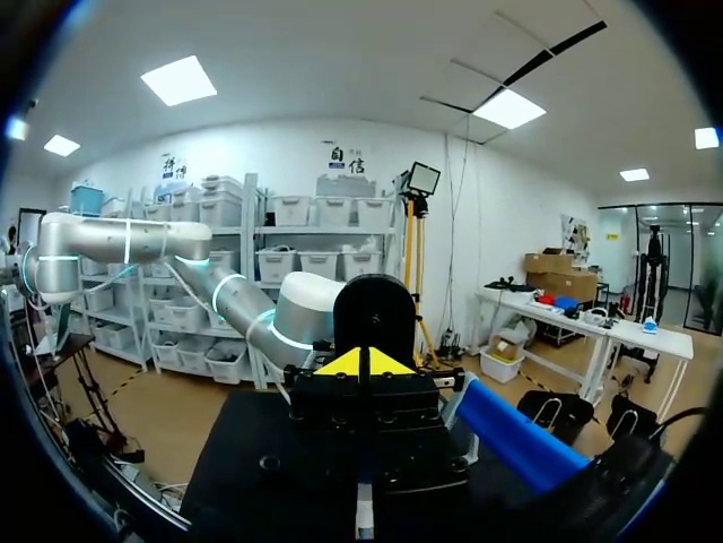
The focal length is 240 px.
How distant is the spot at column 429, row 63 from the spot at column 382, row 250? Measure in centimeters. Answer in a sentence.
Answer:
The 3D distance between the spot at column 382, row 250 and the spot at column 429, row 63 comes to 174 centimetres.
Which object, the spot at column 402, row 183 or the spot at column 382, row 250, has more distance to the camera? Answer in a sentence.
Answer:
For the spot at column 402, row 183 versus the spot at column 382, row 250, the deeper object is the spot at column 382, row 250.
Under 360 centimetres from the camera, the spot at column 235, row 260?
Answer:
Yes
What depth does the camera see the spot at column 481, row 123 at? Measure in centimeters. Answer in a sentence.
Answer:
The distance from the camera to the spot at column 481, row 123 is 212 centimetres.
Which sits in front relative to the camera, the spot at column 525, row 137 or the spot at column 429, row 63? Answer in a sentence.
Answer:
Looking at the spot at column 525, row 137 and the spot at column 429, row 63, what sits nearer the lens is the spot at column 429, row 63.
